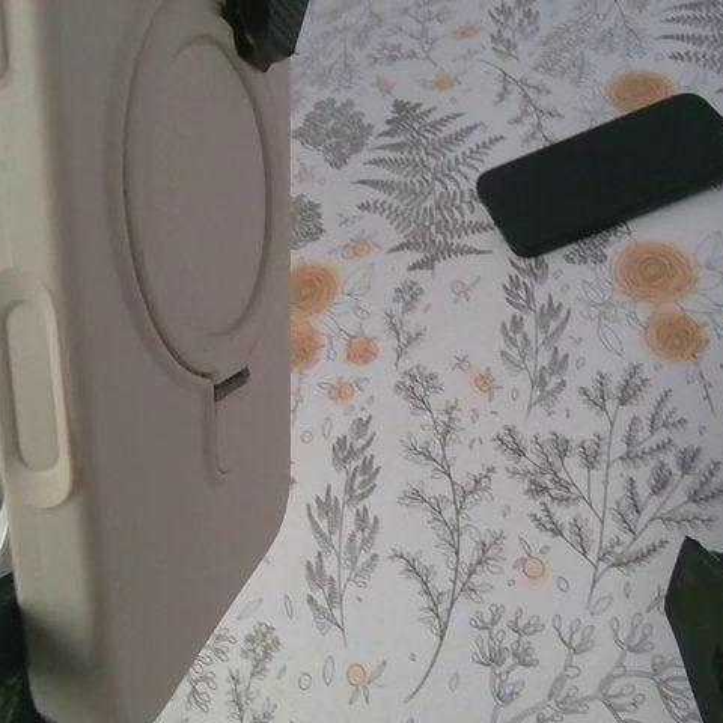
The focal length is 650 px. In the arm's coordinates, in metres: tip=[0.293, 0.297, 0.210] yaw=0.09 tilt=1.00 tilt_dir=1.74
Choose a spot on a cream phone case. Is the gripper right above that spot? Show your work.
Cream phone case: pixel (125, 127)
Going straight down, the gripper lands at: (457, 703)
Error right in the picture ≈ -0.023 m
Error up in the picture ≈ 0.042 m
Picture right, in the arm's axes = (cos(yaw), sin(yaw)) = (cos(0.09), sin(0.09)) = (0.996, 0.090)
Picture up, in the arm's axes = (-sin(yaw), cos(yaw)) = (-0.090, 0.996)
Move = error right × picture right + error up × picture up = -0.023 × (0.996, 0.090) + 0.042 × (-0.090, 0.996) = (-0.027, 0.040) m
New position = tip + move = (0.293, 0.297) + (-0.027, 0.040) = (0.266, 0.337) m
Length of the move = √((-0.027)² + 0.040²) = 0.048 m
Lined up (within 0.02 m)? 0.048 ≥ 0.02, so no
